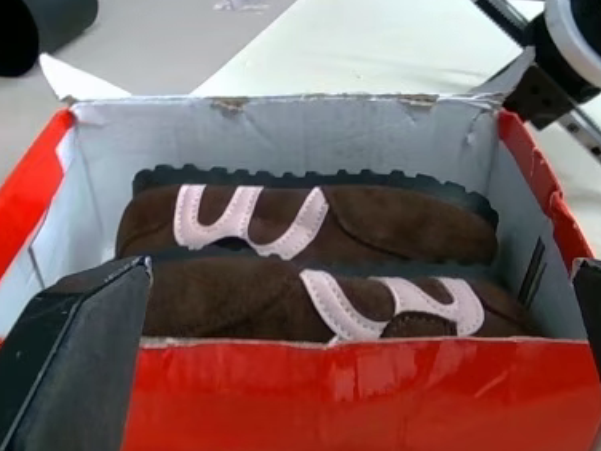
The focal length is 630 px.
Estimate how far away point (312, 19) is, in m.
0.597
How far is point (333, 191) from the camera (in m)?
0.266
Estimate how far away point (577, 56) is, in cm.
30.6
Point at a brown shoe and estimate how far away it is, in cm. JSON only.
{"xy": [320, 224], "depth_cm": 25.5}
